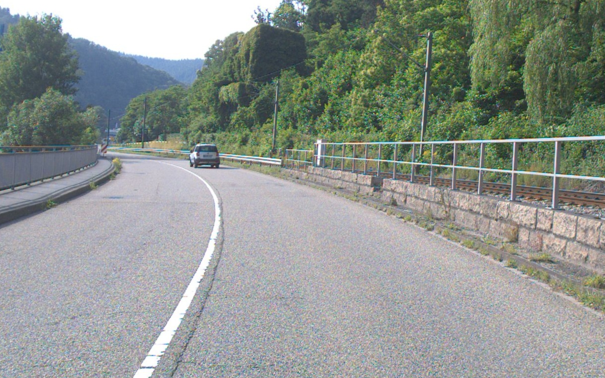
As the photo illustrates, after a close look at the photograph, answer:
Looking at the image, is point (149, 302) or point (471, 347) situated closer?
point (471, 347)

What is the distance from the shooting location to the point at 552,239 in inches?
453

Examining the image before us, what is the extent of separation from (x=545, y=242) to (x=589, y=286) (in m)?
3.24

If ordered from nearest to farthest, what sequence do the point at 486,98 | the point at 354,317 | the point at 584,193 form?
the point at 354,317 → the point at 584,193 → the point at 486,98

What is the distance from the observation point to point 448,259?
11.4m

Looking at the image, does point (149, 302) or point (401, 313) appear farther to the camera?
point (149, 302)

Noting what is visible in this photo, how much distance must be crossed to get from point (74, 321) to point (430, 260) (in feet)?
18.5

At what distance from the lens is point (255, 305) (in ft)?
26.6

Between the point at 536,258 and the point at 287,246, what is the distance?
13.7 feet

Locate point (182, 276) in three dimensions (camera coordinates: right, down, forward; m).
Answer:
(-1.48, 1.02, 10.00)

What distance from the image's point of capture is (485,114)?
41943 millimetres

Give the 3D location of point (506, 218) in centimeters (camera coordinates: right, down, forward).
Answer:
(344, 47, 1330)

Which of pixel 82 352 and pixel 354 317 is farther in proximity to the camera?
pixel 354 317

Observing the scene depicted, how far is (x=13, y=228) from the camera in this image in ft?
50.8

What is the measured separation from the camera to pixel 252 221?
57.1 ft

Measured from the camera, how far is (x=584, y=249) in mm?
10393

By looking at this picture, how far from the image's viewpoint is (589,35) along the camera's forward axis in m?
34.0

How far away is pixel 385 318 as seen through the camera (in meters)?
7.45

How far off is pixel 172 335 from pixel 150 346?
12.6 inches

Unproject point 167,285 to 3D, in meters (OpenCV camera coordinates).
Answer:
(-1.56, 1.06, 9.37)

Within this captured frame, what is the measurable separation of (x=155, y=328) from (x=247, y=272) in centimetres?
323

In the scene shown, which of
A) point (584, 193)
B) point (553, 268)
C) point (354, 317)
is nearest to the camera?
point (354, 317)

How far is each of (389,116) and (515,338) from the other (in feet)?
173
